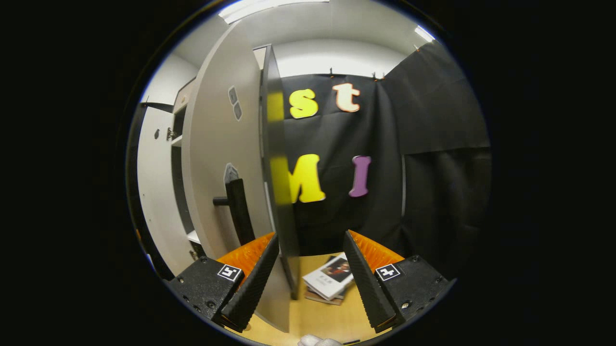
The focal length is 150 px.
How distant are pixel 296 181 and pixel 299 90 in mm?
648

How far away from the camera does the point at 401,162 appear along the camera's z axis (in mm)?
781

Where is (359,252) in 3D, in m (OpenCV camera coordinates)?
(0.042, 0.064, 0.103)

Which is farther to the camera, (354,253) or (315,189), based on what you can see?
(315,189)

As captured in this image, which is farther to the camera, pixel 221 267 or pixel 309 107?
pixel 309 107

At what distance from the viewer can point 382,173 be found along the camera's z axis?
80.5cm

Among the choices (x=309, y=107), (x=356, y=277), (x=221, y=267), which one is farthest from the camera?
(x=309, y=107)

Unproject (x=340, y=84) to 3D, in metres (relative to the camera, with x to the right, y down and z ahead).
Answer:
(0.213, -0.741, 0.700)

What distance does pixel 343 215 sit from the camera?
0.851 m

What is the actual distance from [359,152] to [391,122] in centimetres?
35.2

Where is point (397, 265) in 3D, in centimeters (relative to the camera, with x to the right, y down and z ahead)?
(6.0, 6.2, 6.7)

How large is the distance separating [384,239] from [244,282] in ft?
3.525

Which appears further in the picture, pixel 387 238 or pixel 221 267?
pixel 387 238

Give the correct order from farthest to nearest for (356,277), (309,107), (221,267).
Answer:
(309,107), (356,277), (221,267)

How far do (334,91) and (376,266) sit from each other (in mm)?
975

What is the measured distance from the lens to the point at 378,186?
2.692ft

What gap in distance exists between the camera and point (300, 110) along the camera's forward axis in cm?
73.3

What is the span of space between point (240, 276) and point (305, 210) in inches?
30.69

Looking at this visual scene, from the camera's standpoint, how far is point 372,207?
2.772ft

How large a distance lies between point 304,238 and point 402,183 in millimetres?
757

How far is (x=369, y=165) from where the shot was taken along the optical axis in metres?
0.800

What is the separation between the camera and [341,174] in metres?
0.807

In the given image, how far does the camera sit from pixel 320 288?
394mm
